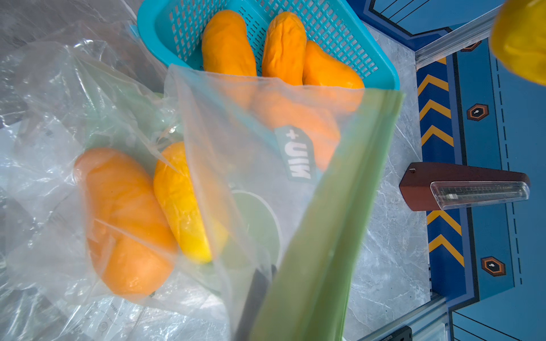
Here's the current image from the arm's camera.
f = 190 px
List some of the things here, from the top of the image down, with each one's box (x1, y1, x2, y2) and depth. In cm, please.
1. turquoise plastic basket: [137, 0, 400, 90], 20.8 cm
2. yellow mango: [202, 10, 257, 109], 24.2 cm
3. yellow mango: [262, 12, 307, 86], 29.3 cm
4. yellow mango: [303, 41, 364, 113], 33.5 cm
5. yellow mango: [154, 142, 228, 264], 17.7 cm
6. yellow mango: [74, 148, 178, 301], 17.0 cm
7. dark red device: [399, 162, 530, 211], 47.1 cm

